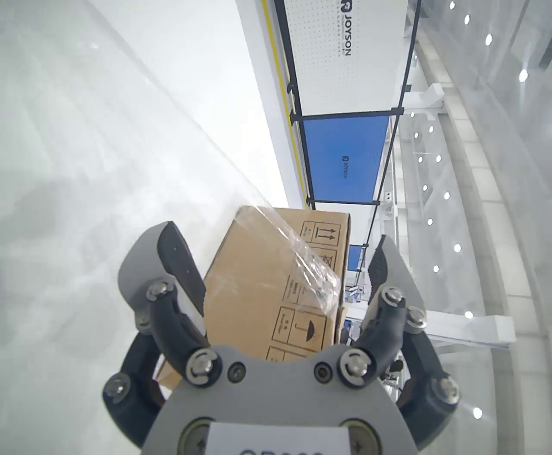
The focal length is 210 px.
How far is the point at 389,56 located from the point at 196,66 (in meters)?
2.251

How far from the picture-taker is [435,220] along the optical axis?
5.891m

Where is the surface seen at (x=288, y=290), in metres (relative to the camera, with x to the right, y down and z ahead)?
(0.009, 0.068, 0.221)

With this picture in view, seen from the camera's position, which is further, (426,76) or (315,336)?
(426,76)

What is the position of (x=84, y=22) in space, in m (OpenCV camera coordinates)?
(-0.125, -0.131, 0.113)

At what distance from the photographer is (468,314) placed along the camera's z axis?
14.831 ft

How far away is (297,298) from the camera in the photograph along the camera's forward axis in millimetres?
213

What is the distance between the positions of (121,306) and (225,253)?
12.7 cm

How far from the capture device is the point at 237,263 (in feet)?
0.841

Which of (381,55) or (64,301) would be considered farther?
(381,55)

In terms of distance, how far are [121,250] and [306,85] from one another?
244.5 centimetres

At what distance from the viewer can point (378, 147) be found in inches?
95.05

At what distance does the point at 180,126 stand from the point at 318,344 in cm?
24.6

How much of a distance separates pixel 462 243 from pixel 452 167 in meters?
2.298

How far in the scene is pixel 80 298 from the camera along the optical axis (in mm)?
134

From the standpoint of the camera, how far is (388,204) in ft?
21.516

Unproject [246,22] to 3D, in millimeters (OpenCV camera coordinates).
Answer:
(-235, -1419, 1337)

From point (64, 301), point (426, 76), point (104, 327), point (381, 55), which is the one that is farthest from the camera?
point (426, 76)

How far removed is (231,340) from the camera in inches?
7.95

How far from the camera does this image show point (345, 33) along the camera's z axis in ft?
5.399

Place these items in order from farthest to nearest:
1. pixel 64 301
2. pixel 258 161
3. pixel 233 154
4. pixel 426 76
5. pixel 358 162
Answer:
pixel 426 76 > pixel 358 162 > pixel 258 161 > pixel 233 154 > pixel 64 301

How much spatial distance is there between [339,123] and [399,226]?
534.7 cm

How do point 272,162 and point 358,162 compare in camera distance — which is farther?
point 358,162
